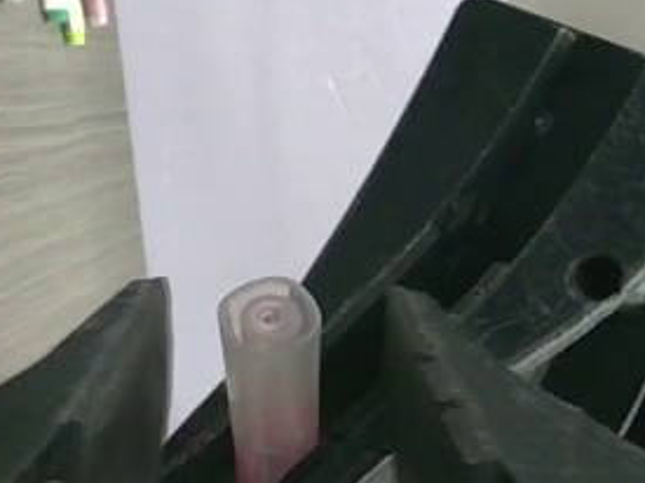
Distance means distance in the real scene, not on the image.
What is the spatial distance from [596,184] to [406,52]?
1.610ft

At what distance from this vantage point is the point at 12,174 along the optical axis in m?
0.478

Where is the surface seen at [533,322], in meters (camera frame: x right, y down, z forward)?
(0.033, 0.012, 0.161)

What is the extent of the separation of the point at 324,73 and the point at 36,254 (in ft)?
0.794

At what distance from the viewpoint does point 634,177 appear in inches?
6.65

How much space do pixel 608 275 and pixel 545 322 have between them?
0.014 m

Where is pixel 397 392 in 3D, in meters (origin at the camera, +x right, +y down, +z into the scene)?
(0.009, 0.019, 0.127)

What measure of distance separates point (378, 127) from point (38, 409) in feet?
1.874

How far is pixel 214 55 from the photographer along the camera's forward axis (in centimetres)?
66.0

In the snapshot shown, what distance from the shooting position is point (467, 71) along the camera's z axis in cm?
18.8

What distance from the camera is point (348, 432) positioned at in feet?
0.489

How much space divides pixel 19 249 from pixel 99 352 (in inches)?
15.30

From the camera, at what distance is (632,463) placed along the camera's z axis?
0.084 meters

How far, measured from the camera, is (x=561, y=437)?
0.292 ft

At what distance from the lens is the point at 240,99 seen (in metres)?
0.663

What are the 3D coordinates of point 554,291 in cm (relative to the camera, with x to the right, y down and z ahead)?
(3.7, 0.8, 16.3)

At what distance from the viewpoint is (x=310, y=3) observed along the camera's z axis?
2.137ft
